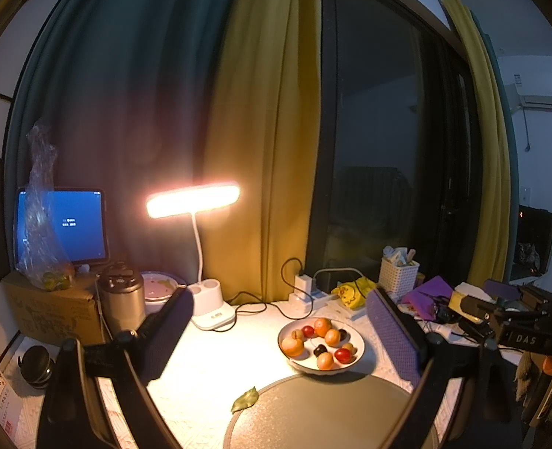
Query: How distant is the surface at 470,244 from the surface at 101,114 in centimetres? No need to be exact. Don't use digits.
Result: One hundred forty-five centimetres
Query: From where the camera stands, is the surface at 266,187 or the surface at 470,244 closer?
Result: The surface at 266,187
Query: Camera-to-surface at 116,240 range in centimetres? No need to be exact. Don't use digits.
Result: Forty-six centimetres
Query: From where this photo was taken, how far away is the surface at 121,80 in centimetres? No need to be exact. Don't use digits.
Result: Thirty-five centimetres
